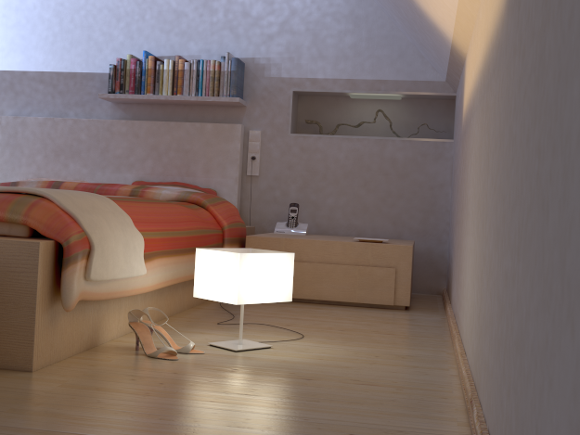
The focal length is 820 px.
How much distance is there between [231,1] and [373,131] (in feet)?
4.09

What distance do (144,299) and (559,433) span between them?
2.39 m

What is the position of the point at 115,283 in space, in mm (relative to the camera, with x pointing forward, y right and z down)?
(2661, -566, 213)

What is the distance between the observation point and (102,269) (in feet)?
8.24

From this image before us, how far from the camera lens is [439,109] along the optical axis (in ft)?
17.5

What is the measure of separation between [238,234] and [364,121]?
4.62ft

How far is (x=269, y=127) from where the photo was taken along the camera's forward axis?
522cm

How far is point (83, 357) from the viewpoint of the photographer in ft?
8.18

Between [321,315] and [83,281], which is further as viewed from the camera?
[321,315]

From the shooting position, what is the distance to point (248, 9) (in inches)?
206

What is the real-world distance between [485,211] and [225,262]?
0.94 m

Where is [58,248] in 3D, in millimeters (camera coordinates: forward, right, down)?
(2360, -669, 88)

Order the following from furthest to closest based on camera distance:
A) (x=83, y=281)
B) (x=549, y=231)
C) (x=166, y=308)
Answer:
(x=166, y=308) → (x=83, y=281) → (x=549, y=231)

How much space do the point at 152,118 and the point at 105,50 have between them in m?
0.56

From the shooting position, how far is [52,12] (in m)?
5.46

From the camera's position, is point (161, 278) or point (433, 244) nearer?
point (161, 278)

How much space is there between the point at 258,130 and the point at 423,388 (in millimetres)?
3131

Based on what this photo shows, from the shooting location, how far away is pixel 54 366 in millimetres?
2338

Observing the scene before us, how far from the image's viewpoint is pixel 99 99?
213 inches

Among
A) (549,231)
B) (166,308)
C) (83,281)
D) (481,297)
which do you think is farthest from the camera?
(166,308)

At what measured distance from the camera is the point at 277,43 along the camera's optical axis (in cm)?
521

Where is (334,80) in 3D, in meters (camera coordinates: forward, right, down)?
(5.15, 0.28, -0.86)

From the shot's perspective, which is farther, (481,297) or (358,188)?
(358,188)
